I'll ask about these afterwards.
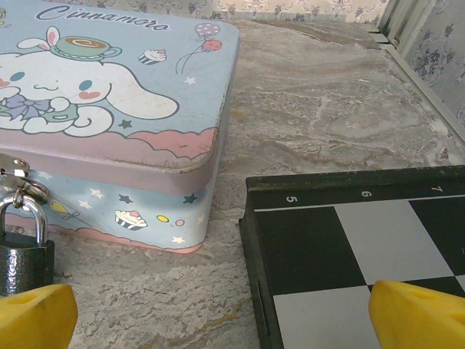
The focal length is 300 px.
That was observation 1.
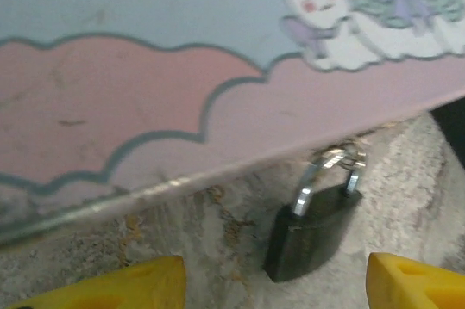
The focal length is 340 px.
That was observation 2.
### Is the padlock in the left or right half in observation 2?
Right

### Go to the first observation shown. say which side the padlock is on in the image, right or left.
Left

